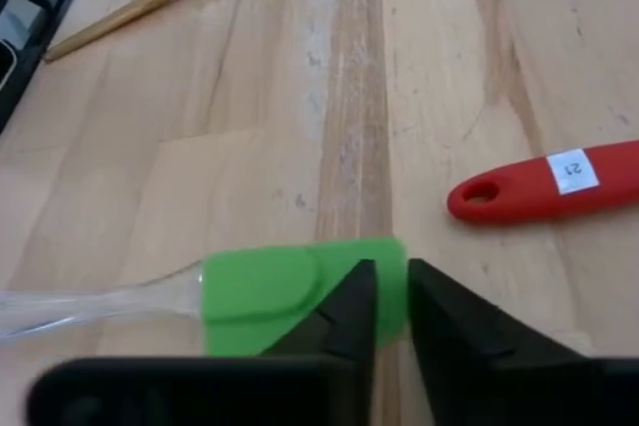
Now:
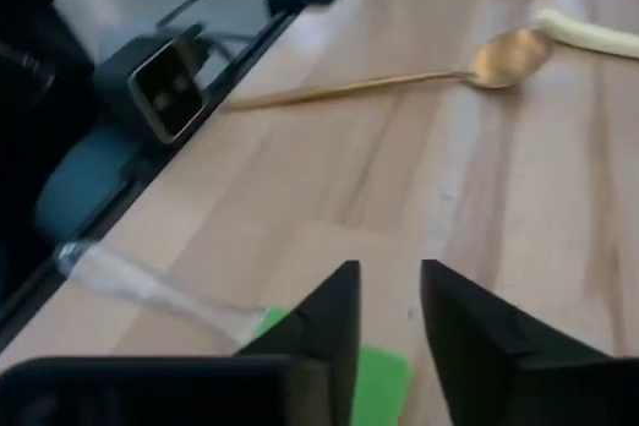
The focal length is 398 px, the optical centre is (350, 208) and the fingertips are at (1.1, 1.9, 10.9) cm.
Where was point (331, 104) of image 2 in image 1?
[167, 11]
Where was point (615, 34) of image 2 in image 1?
out of view
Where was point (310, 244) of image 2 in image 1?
[174, 166]
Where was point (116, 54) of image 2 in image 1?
out of view
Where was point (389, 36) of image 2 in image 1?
out of view
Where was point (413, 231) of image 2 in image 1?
[285, 113]
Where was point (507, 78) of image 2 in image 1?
out of view
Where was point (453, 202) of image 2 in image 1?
[324, 65]
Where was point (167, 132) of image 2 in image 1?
out of view
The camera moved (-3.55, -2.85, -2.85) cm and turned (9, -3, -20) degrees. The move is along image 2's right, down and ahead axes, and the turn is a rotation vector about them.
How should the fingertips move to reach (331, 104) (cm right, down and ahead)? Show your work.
In image 1: (167, 11)
Lens distortion: small
Without the rotation = (167, 11) rotated by (-9, 3, 20) degrees = (264, 44)
Disparity in x = 264 − 331 = -67 px
Pixels from centre = 264 − 350 = -86 px
Depth = (focal length × move right − pixels from centre × move ahead) / disparity = (398 × (-3.55) − (-86) × (-2.85)) / (-67) = (-1412.9 − 245.1) / (-67) = -1658 / (-67) = 24.7 cm
Right of the camera = (x − centre x) × depth / focal length = (331 − 350) × 24.7 / 398 = -1.2 cm
Down from the camera = (y − centre y) × depth / focal length = (104 − 208) × 24.7 / 398 = -6.5 cm
From the fingertips = (right, down, depth) − fingertips = (-1.2, -6.5, 24.7) − (1.1, 1.9, 10.9) = (-2.3, -8.4, 13.8) cm
Between the fingers? no
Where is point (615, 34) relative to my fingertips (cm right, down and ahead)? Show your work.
In image 1: out of view, so can't triangulate
Estimated depth ≈ 26.0 cm
Right of the camera ≈ 17.5 cm
Down from the camera ≈ -11.5 cm
From the fingertips = (right, down, depth) − fingertips = (17.5, -11.5, 26.0) − (1.1, 1.9, 10.9) = (16.4, -13.4, 15.1) cm
Between the fingers? no
